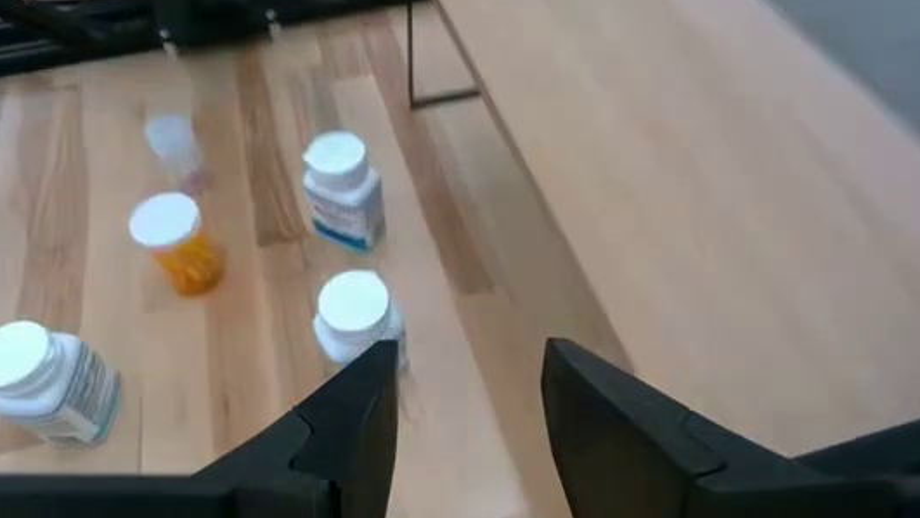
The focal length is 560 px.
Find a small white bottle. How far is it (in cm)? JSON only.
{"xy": [44, 376], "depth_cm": 29.6}
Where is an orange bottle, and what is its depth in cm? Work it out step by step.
Position in the image: (163, 224)
Opposite edges: (148, 199), (215, 283)
Size in pixels = √((215 - 148)² + (283 - 199)²) = 107 px
Real size ≈ 7.4 cm
Distance = focal length · real size / size in pixels = 560 · 7.4 / 107 = 38.7 cm
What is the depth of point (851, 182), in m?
0.265
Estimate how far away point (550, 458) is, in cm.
34.1
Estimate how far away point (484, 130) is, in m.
0.505
